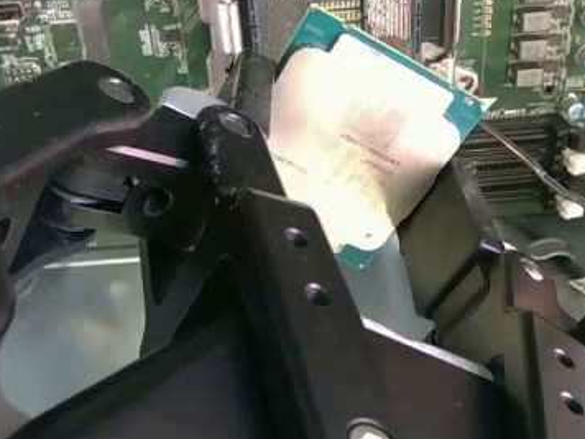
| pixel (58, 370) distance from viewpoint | 22.3 centimeters. |
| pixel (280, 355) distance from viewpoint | 7.0 centimeters. |
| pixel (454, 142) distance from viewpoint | 14.0 centimeters. |
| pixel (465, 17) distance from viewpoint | 22.2 centimeters. |
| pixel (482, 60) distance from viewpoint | 23.1 centimeters. |
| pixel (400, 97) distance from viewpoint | 13.5 centimeters. |
